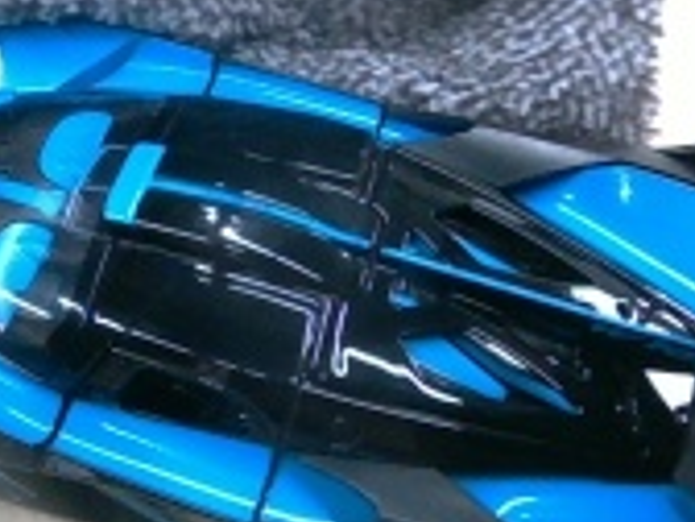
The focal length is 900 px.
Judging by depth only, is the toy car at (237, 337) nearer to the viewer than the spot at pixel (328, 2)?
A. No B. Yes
B
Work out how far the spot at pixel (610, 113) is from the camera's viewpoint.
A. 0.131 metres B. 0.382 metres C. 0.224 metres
A
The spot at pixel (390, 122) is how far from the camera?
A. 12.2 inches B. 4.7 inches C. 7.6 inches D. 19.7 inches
B
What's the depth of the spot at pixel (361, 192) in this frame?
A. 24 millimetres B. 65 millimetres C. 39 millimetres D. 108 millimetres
D
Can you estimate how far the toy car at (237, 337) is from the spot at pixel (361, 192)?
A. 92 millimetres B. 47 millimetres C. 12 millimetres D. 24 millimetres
D
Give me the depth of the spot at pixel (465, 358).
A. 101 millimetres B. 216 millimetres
A
